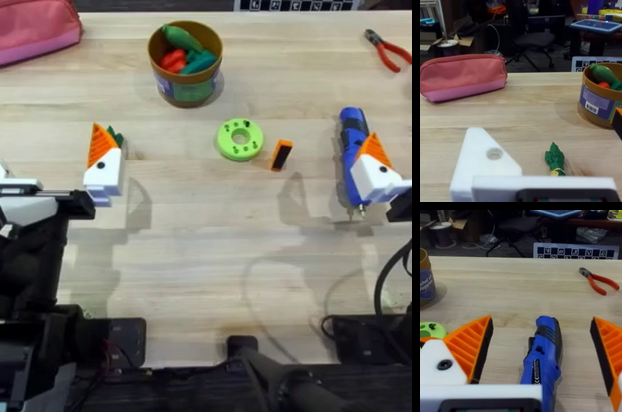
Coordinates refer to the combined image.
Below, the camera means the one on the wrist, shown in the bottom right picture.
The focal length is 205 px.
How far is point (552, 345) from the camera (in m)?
0.324
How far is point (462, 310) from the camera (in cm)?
44.7
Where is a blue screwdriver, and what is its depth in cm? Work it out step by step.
Location: (542, 357)
Edge pixels: (523, 360), (560, 365)
Size in pixels = √((560 − 523)² + (365 − 360)²) = 37 px
True size ≈ 5.4 cm
Distance = focal length × true size / size in pixels = 205 × 5.4 / 37 = 29.9 cm
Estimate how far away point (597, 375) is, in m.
0.323
